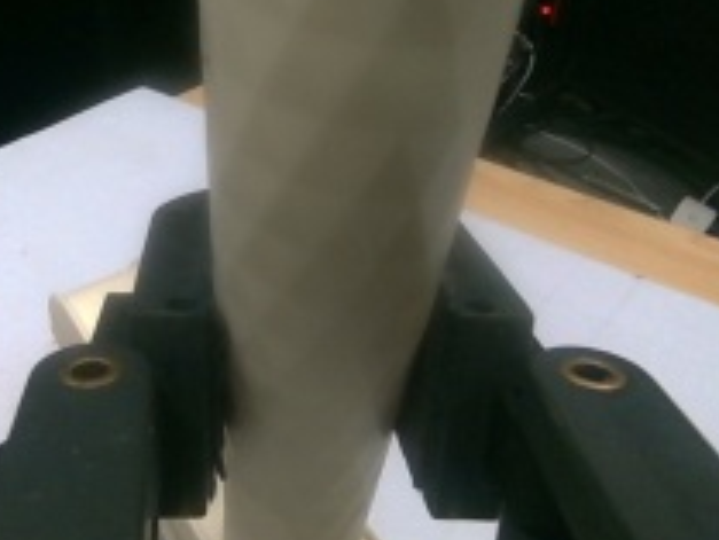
At what distance from the camera does point 318,228 appear? Answer in metres.
0.065

Find the distance between point 139,362 and the camera. Answer in metres.
0.071

What's the distance to point 614,404 from the camera position? Answer in metres.
0.072

how much behind point 221,393 is point 56,63
Answer in metres.
1.116

I'd like the distance from the camera to point 290,435. Answer in metres.
0.086

Give the depth of point 713,77 relative to the camera. Answer in metres.
1.700

distance from point 139,362 to point 614,404? Answer in metres.
0.044

